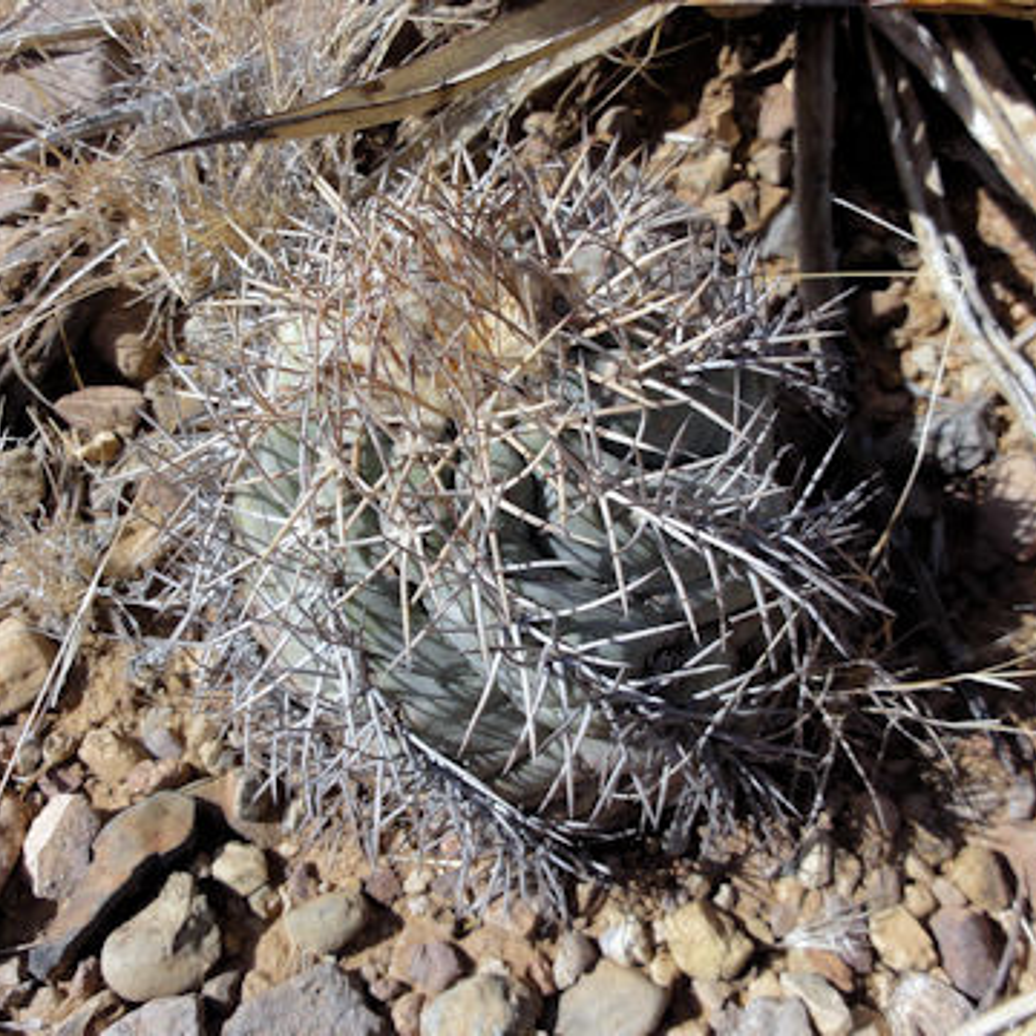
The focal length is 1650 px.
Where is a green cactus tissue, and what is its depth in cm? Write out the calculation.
Pixel: (530, 519)
Edge pixels: (358, 202), (709, 830)
Apparent size = √((709 − 358)² + (830 − 202)²) = 719 px
True size ≈ 11.1 cm
Distance = focal length × true size / apparent size = 1650 × 11.1 / 719 = 25.5 cm
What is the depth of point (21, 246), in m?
0.383
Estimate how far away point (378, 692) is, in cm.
25.8
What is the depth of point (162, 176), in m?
0.357
